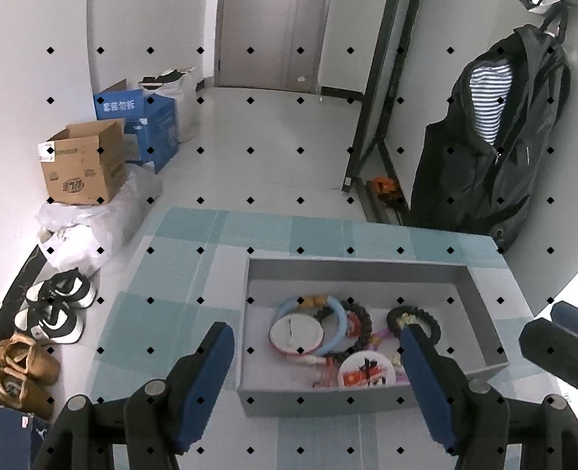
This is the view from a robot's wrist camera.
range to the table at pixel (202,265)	273 millimeters.
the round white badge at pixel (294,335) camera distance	209 millimeters.
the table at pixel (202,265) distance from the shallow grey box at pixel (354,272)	145 millimeters.
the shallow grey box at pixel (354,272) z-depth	217 millimeters.
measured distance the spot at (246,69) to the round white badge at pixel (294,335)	2389 millimeters.
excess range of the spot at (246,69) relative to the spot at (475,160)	1723 millimeters.
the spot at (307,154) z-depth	1360 millimeters.
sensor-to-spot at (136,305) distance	230 millimeters.
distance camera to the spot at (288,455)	154 millimeters.
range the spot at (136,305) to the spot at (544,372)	406 millimeters.
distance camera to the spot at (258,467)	146 millimeters.
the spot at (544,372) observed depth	187 millimeters.
